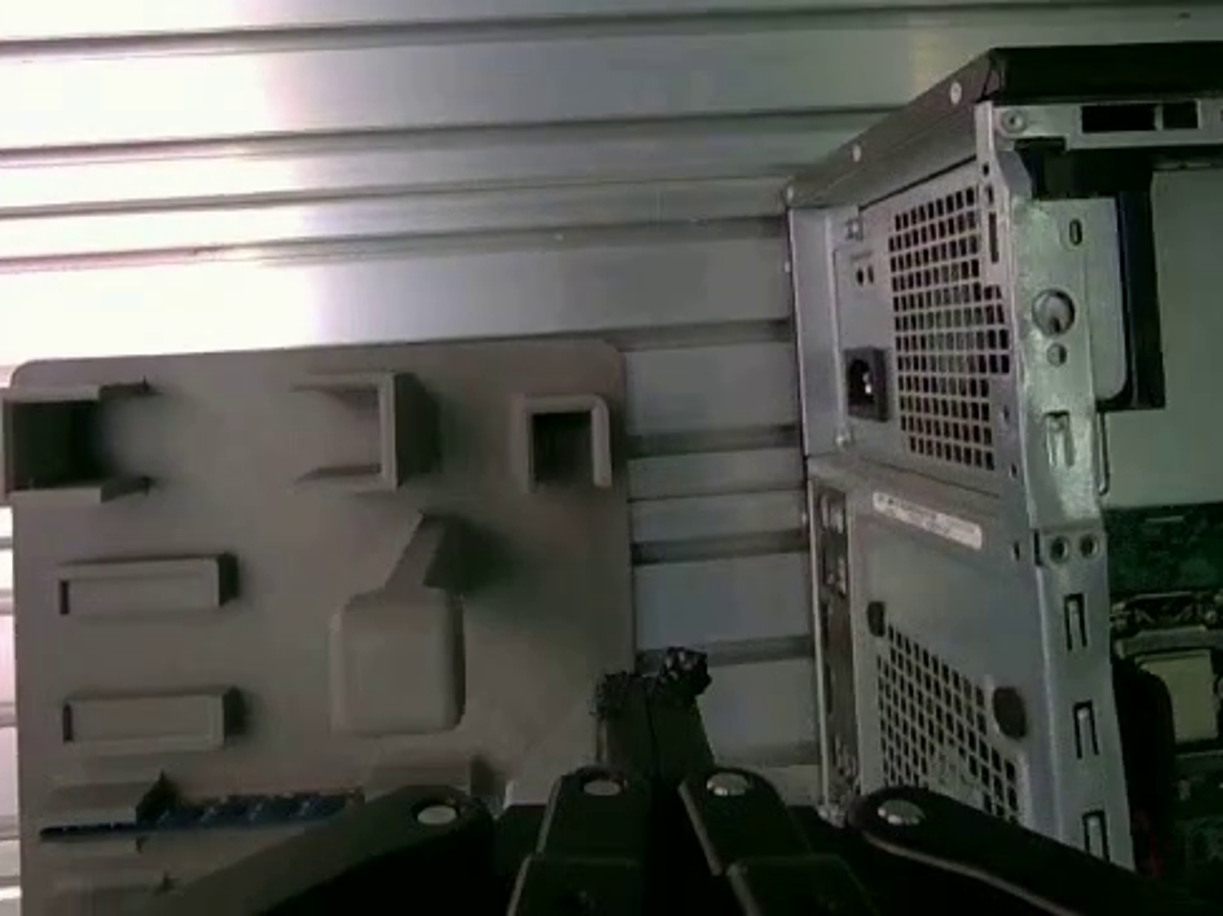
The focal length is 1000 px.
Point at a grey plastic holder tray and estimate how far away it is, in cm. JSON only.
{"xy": [315, 569], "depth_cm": 35.3}
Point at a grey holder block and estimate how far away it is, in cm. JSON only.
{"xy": [51, 461], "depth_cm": 33.5}
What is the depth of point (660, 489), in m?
0.371
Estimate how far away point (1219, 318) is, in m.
0.225
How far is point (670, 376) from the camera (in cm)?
37.3
